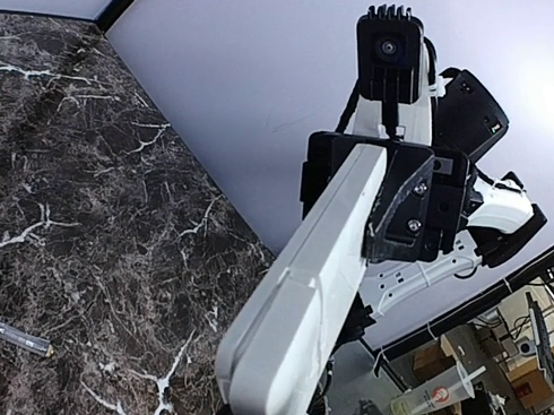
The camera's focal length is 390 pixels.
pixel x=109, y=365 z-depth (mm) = 343
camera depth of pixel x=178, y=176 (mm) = 653
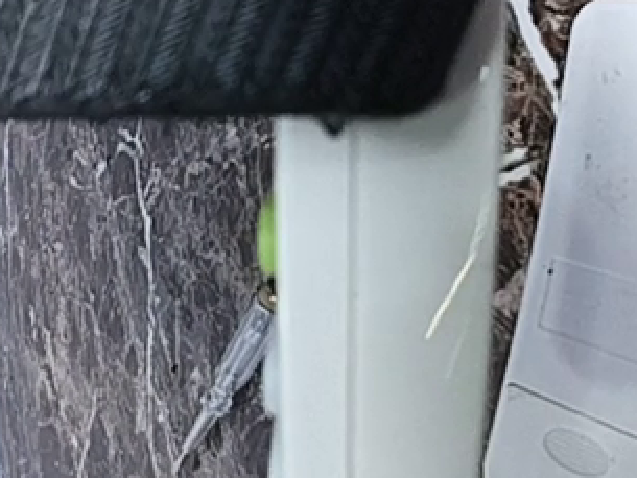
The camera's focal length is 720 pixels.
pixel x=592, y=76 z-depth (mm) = 156
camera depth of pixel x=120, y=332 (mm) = 384
